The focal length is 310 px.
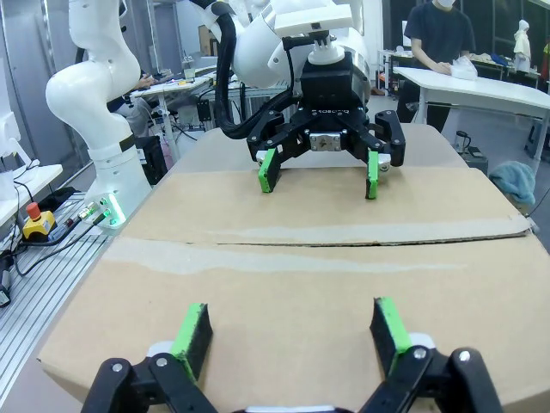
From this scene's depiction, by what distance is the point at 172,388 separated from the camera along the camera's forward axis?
83 mm

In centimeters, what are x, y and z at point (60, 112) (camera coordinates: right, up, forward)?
(-41.6, 19.9, 47.5)

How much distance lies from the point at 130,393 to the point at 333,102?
29.2 centimetres

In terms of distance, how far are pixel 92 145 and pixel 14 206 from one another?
340 mm

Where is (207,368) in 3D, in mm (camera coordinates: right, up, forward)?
(-31, -70, 127)

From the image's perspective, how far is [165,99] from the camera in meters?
2.118

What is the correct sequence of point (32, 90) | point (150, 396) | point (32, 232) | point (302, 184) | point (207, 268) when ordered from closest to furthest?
1. point (150, 396)
2. point (207, 268)
3. point (302, 184)
4. point (32, 232)
5. point (32, 90)

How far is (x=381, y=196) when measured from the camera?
9.87 inches

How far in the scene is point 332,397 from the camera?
0.364 feet

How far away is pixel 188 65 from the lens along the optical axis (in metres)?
2.082

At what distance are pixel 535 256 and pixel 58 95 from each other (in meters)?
0.702

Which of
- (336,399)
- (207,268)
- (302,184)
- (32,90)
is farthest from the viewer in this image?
(32,90)

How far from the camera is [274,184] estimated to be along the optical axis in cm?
28.4

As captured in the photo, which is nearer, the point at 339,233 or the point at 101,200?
the point at 339,233

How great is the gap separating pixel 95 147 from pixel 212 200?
19.06 inches

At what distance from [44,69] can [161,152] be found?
177.7cm

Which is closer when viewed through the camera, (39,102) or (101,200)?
(101,200)

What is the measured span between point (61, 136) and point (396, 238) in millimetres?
3595

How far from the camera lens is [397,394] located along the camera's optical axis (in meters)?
0.076

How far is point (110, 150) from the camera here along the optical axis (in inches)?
23.30

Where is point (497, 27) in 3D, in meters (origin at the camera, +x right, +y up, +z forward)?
(4.608, 3.909, 4.375)

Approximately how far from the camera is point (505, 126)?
10.088ft

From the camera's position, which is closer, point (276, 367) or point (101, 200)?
point (276, 367)
